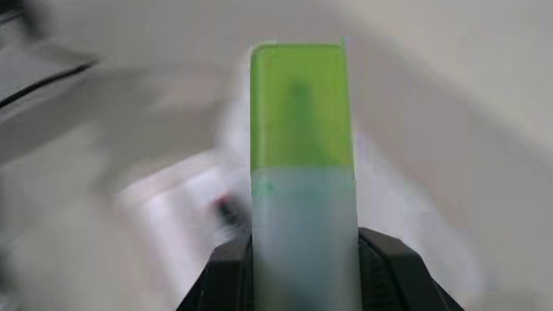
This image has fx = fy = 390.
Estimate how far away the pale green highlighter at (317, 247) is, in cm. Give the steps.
Actual span ≈ 2.3 cm
Edges: (254, 247), (357, 247)
Span in pixels = 357 − 254 = 103 px
Depth = focal length × actual span ÷ span in pixels = 390 × 2.3 ÷ 103 = 8.7 cm
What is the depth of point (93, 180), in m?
0.324
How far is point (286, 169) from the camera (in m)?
0.091
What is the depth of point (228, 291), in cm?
7.0
